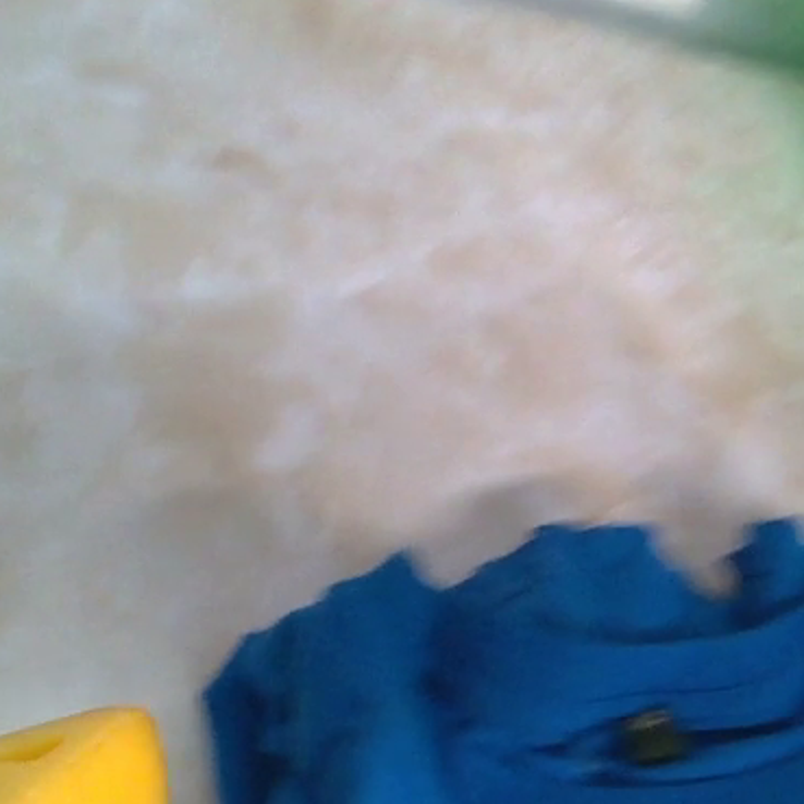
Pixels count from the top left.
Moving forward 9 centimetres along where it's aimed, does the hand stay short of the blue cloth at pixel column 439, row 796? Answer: No
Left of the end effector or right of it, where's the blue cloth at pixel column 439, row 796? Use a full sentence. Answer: To grasp the blue cloth at pixel column 439, row 796, the jaws have to slide left.
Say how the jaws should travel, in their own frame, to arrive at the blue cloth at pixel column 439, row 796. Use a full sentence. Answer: In the end effector's own frame, reaching the blue cloth at pixel column 439, row 796 takes a move of 1.9 centimetres left, 7.9 centimetres down and 6.5 centimetres forward.
